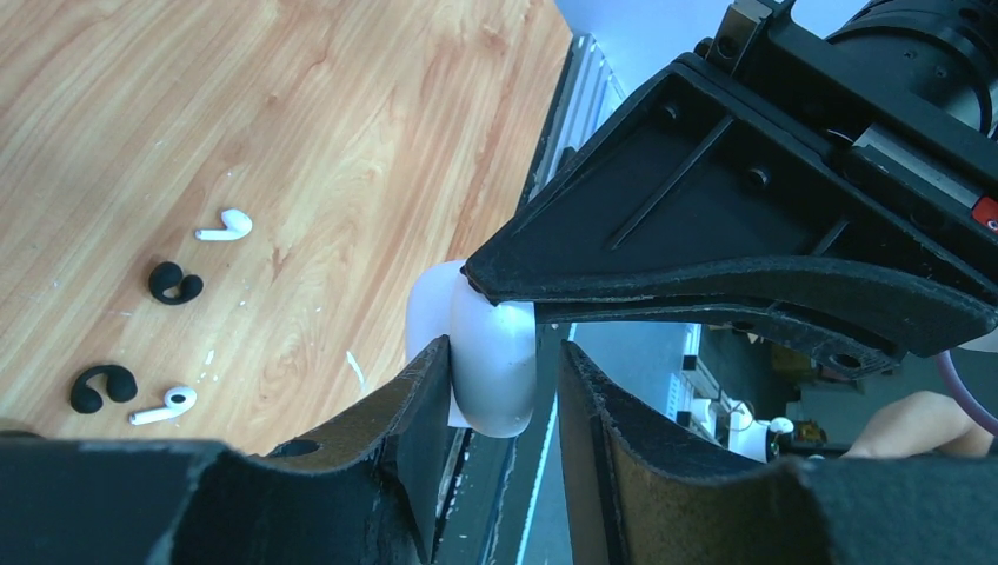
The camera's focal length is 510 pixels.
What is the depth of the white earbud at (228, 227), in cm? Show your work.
True size ≈ 2.6 cm
Opposite edges: (210, 240), (246, 215)
Size in pixels = √((246 − 210)² + (240 − 215)²) = 44 px
Distance from the camera = focal length × true size / size in pixels = 510 × 2.6 / 44 = 30.1 cm
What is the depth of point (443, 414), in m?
0.130
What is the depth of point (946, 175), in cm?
11.7
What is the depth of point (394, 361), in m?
0.419
